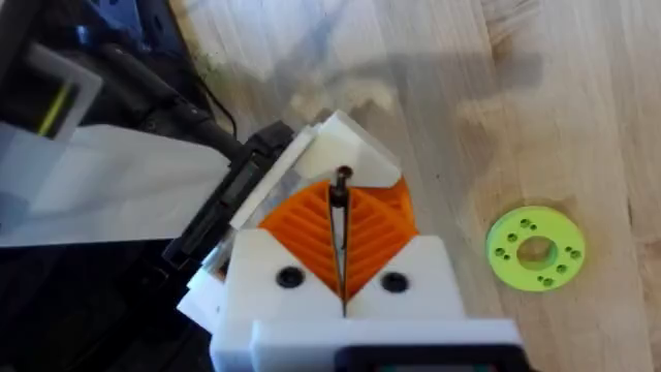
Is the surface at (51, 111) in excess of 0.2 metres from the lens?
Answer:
nope
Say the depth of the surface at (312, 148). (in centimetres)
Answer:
~21.0 centimetres
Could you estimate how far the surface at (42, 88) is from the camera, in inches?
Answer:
~4.4 inches
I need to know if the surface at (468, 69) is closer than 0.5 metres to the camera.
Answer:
yep
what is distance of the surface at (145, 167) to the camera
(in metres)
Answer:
~0.176 metres
